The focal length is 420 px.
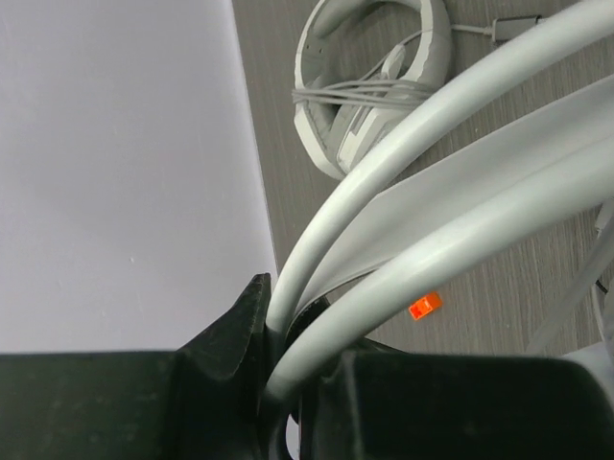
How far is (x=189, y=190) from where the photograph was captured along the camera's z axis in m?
0.670

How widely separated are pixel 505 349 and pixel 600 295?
0.106 metres

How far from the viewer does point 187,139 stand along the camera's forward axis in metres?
0.668

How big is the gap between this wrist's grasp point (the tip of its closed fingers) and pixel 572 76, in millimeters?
303

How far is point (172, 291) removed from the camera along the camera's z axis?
25.78 inches

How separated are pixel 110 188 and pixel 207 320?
0.263 m

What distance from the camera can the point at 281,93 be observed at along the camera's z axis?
2.026 ft

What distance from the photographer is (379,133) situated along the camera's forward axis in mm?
369

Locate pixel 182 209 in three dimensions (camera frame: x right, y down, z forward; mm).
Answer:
(-202, -34, 663)

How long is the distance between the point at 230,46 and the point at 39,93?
308 mm

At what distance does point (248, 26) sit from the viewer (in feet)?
2.138

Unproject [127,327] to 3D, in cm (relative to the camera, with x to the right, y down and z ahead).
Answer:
(-27.4, 14.8, 61.5)

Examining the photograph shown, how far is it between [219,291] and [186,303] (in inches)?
2.33

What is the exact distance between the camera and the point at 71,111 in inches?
22.39

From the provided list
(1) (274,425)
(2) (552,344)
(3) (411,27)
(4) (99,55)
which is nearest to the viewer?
(1) (274,425)

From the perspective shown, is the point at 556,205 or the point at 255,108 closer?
the point at 556,205

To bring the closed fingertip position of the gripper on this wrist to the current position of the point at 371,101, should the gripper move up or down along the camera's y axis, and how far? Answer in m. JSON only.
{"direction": "up", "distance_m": 0.130}

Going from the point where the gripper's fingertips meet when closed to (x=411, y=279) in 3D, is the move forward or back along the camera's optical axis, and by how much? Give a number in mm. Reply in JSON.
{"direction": "back", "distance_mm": 76}

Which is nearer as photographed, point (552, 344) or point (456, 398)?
point (456, 398)

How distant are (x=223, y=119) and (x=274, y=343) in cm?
65.4

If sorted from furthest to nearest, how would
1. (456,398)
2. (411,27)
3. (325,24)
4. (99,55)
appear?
(99,55), (325,24), (411,27), (456,398)

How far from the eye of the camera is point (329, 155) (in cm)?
41.0

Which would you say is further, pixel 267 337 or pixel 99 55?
pixel 99 55

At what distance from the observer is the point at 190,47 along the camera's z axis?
66.8 cm

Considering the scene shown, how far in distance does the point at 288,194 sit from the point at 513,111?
0.368m

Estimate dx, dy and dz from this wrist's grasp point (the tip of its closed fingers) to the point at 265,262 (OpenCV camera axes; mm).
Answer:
(-68, 40, 604)

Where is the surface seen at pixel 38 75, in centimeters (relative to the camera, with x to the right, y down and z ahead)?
(-36.6, -21.2, 54.5)
